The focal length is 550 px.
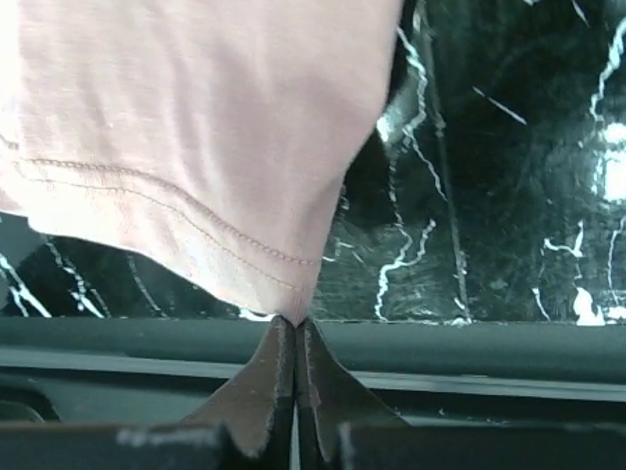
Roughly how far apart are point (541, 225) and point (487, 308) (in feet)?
0.106

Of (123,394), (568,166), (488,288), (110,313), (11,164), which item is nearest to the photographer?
(568,166)

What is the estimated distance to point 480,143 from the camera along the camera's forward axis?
0.141 metres

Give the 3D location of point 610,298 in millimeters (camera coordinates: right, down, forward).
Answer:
(82, 18, 150)

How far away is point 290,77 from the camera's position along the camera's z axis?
5.97 inches

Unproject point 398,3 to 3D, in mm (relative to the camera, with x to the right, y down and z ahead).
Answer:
(20, -54, 130)

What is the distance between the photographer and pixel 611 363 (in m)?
0.172

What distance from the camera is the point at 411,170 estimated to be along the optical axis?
0.151 m

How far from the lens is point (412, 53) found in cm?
13.5

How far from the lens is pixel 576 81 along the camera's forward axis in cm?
12.6

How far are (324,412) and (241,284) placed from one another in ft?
0.323

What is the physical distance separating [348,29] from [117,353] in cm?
18.7

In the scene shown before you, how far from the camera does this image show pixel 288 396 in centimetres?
9.2

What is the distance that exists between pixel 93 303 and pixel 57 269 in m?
0.021

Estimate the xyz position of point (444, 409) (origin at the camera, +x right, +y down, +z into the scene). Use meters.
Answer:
(0.048, 0.063, 0.195)

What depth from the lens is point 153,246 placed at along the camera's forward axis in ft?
0.630

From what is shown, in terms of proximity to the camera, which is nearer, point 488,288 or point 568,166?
point 568,166

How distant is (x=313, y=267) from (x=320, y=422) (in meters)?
0.096

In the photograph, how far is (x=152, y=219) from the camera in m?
0.186

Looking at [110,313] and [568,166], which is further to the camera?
[110,313]

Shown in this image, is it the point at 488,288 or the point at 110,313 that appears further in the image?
the point at 110,313

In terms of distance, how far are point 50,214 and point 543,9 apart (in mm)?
170

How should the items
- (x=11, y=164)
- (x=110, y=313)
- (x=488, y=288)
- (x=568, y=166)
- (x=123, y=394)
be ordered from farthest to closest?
(x=123, y=394), (x=110, y=313), (x=11, y=164), (x=488, y=288), (x=568, y=166)
